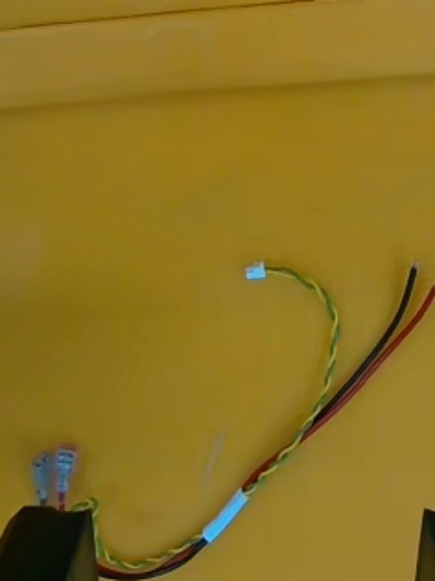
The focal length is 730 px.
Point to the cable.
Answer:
[306, 428]

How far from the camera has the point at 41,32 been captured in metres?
0.133

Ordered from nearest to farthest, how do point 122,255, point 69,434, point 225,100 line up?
point 225,100
point 122,255
point 69,434

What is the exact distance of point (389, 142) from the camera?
20.3 centimetres

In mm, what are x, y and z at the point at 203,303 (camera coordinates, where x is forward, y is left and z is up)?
(232, 4, -3)

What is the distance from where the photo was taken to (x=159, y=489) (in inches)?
10.55

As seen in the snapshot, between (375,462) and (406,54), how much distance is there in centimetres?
16.4

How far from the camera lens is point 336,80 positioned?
134 mm

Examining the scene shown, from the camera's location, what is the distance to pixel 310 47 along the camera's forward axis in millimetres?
131

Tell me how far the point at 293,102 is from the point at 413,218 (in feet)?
0.166

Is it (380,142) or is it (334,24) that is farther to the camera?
(380,142)

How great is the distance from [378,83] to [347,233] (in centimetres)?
4.6

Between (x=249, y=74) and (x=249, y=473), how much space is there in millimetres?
164

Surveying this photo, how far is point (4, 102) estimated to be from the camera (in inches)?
5.54

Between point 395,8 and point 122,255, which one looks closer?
point 395,8

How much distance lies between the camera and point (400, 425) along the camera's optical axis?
0.249m

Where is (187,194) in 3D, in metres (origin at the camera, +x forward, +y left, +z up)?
(0.215, 0.009, 0.029)

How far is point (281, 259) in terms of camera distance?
22.3 cm
